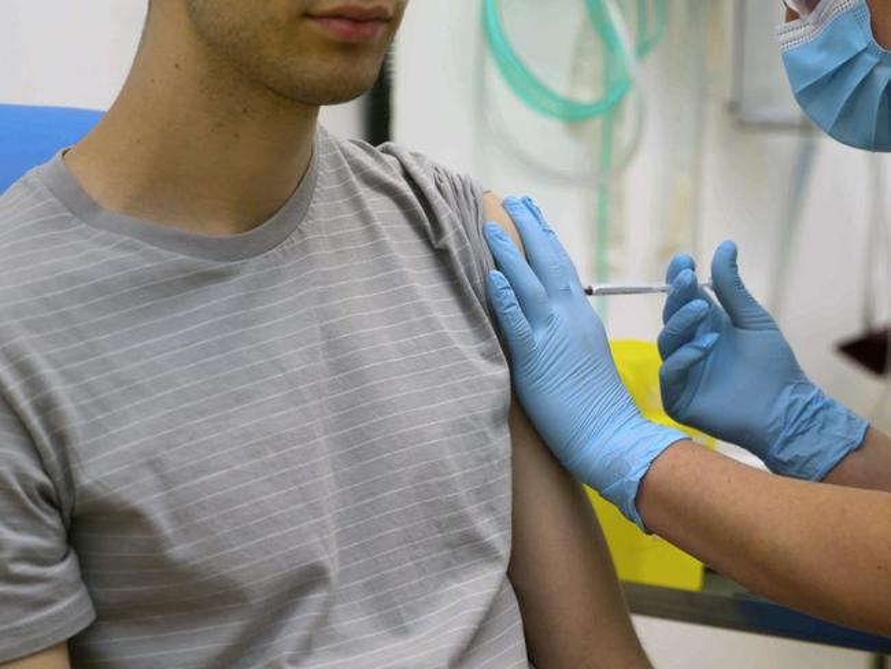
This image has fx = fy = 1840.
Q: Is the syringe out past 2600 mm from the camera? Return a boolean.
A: False
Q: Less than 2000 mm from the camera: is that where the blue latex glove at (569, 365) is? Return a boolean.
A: True
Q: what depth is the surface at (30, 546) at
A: 860 mm.
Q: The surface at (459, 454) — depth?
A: 983 mm.
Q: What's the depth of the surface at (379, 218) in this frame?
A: 1016 mm.
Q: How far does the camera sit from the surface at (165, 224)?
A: 927 mm.
